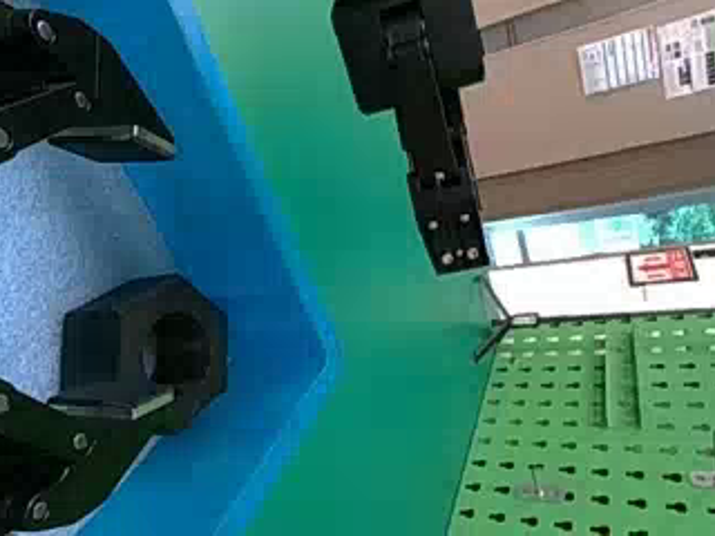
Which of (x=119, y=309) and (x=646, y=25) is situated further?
(x=646, y=25)

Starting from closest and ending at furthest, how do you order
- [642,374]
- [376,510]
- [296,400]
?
[296,400] → [376,510] → [642,374]

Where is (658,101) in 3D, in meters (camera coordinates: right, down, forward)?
(1.367, -0.758, 2.115)

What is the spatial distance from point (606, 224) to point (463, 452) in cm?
262.7

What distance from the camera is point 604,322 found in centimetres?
104.5

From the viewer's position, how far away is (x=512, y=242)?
3.180m

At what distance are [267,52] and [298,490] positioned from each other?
1.489 ft

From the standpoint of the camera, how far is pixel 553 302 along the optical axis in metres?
1.424

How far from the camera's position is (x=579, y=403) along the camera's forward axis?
0.876 meters

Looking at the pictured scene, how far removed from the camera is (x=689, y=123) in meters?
2.101

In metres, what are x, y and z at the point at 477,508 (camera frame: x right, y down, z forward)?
(0.194, 0.391, 0.767)

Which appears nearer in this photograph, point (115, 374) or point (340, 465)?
point (115, 374)

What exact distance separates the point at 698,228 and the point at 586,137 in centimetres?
136.0

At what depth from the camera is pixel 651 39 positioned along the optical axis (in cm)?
202.1

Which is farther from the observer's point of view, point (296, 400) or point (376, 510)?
point (376, 510)

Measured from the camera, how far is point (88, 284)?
0.309 meters

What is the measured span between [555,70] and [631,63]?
325mm

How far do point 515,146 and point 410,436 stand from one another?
2.126 metres

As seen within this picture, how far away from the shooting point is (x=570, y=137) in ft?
7.686

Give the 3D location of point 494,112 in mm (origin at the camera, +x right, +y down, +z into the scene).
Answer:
(705, -795, 2439)

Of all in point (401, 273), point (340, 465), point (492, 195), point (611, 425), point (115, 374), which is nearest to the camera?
point (115, 374)

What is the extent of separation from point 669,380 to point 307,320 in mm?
794

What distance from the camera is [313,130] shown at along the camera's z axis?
58.6 centimetres
